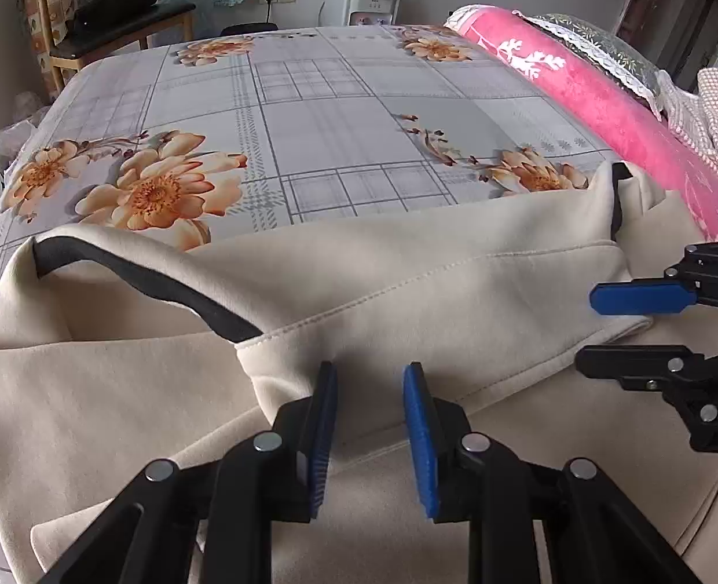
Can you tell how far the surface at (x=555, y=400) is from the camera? 13.1 centimeters.
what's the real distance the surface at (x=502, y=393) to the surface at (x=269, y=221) 14.1 centimeters.
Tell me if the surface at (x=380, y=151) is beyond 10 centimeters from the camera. Yes.
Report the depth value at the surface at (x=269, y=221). 18.3 centimeters.
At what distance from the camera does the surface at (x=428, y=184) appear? 21.6 centimeters.
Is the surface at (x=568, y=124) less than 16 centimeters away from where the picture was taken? No.
